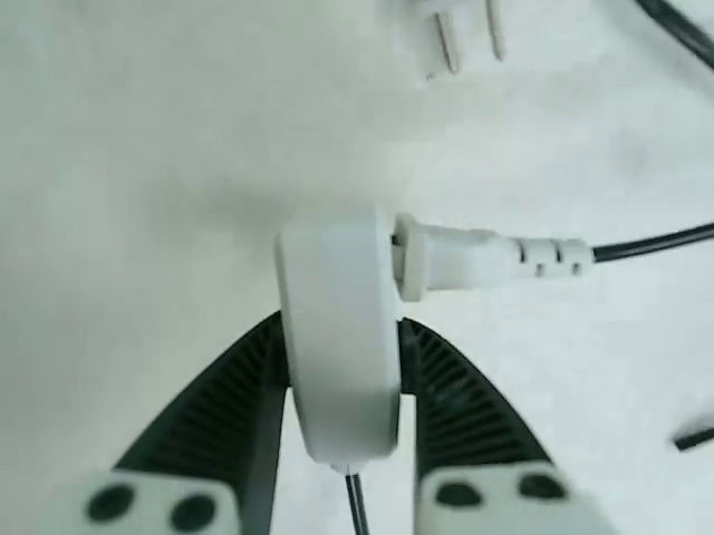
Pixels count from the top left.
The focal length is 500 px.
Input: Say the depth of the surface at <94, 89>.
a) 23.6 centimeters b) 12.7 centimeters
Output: b)
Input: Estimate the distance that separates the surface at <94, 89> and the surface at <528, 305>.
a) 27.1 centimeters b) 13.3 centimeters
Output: b)
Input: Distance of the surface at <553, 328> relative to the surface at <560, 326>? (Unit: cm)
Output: 0.2 centimeters
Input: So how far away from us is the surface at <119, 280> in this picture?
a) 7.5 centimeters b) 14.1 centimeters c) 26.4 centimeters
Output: b)
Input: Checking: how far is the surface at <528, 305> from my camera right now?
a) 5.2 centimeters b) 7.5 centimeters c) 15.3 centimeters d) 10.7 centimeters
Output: c)
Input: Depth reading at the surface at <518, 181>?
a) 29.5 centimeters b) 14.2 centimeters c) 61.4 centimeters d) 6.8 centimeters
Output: b)
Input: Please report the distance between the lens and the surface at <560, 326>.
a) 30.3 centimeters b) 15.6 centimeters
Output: b)
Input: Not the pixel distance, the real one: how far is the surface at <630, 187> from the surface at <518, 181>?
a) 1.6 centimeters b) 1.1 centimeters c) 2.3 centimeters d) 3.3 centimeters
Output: d)
